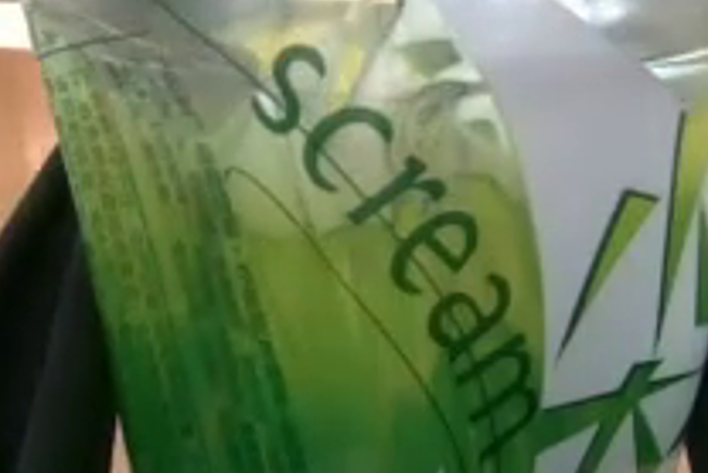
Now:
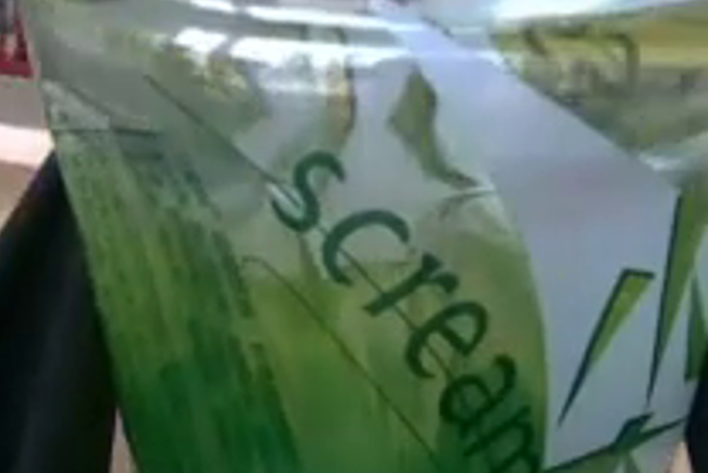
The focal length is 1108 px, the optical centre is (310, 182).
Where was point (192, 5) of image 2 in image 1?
moved
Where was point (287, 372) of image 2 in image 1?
moved
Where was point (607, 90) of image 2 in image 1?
moved
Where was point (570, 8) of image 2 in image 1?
moved
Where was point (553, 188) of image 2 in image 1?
moved
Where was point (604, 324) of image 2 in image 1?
on the gripper
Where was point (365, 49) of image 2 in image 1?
moved
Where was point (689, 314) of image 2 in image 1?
on the gripper
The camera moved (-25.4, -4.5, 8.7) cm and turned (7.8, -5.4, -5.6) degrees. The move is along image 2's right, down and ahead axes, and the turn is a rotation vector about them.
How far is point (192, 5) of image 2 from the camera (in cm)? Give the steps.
Same point in image 1: it moved, so can't triangulate
Estimated depth ~ 7.8 cm
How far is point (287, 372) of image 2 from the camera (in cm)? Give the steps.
Same point in image 1: it moved, so can't triangulate
Estimated depth ~ 8.2 cm
